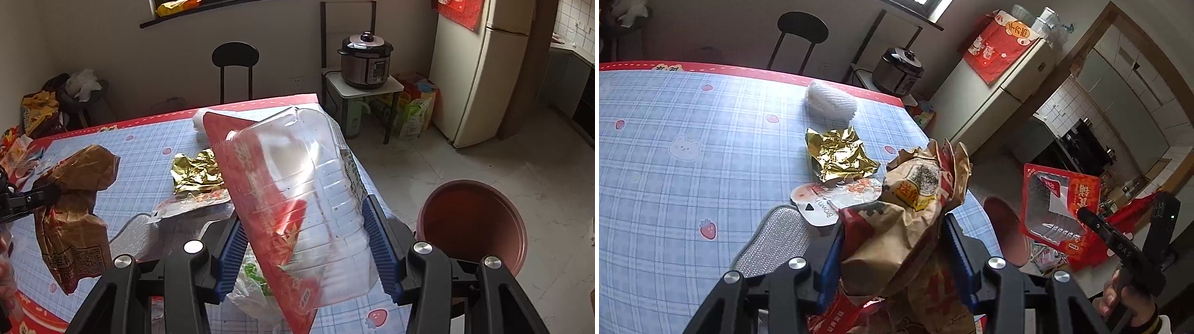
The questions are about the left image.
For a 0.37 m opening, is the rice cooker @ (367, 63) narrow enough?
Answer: yes
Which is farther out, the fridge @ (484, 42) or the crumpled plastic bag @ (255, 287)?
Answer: the fridge
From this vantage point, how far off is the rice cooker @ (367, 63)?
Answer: approx. 120.5 cm
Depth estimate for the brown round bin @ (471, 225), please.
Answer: approx. 48.0 cm
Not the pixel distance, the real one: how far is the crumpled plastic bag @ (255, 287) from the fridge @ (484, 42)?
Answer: approx. 148.6 cm
